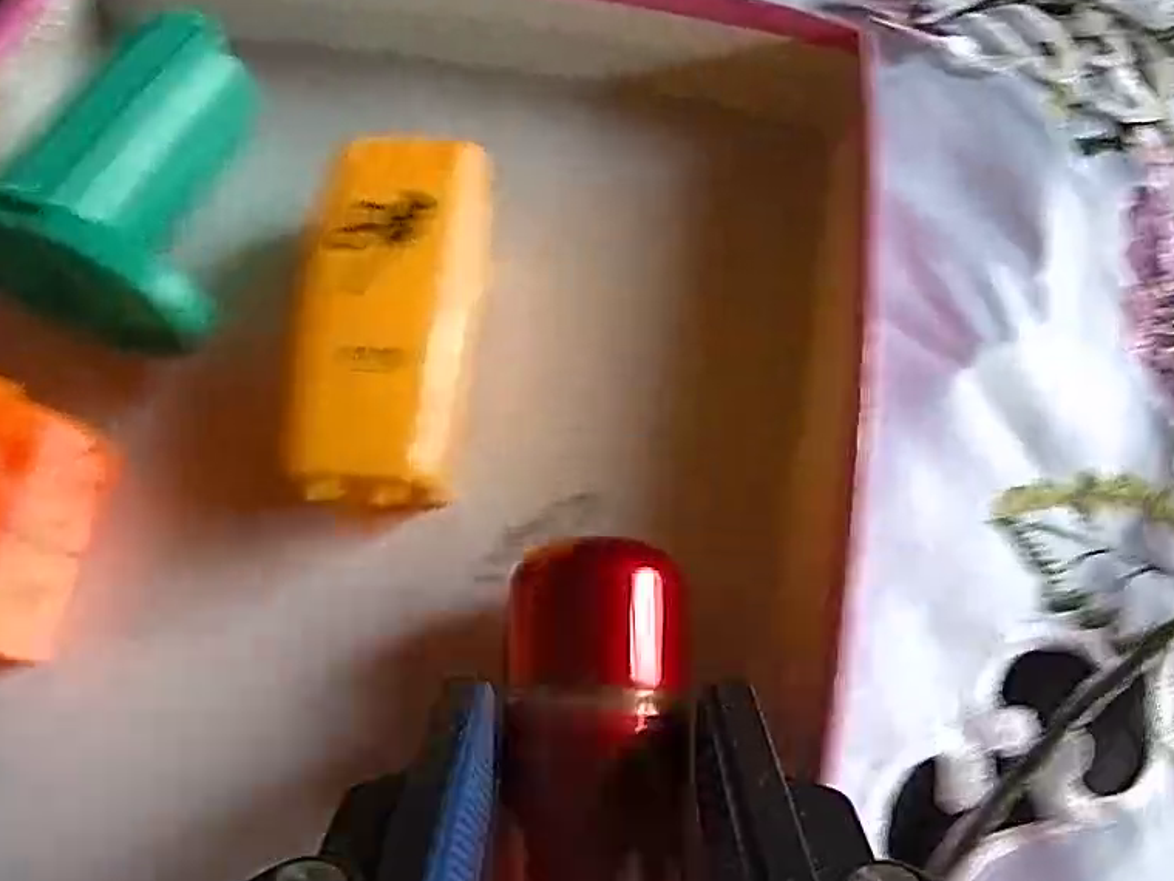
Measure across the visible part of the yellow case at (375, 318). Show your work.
Real span ≈ 2.7 cm
Endpoints: (299, 309), (475, 332)
Apparent span = √((475 - 299)² + (332 - 309)²) = 177 px
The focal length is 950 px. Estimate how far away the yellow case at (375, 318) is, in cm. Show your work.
Depth = focal length × real span / apparent span = 950 × 2.7 / 177 = 14.5 cm
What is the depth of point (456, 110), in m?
0.191
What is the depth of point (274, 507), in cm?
15.4
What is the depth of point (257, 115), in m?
0.188
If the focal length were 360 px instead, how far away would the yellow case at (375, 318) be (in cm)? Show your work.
Depth = focal length × real span / apparent span = 360 × 2.7 / 177 = 5.5 cm
